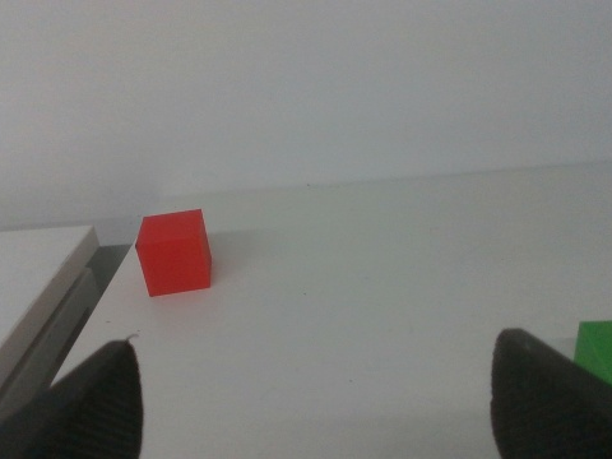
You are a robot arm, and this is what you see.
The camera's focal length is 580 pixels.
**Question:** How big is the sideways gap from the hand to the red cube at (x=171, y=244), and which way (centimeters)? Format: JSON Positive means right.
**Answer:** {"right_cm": -10.4}

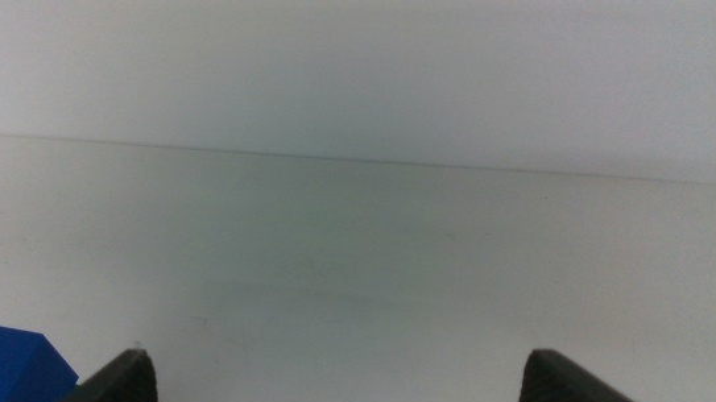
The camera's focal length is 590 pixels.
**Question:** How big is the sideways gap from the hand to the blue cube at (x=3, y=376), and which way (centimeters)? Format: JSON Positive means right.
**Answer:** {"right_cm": -16.7}

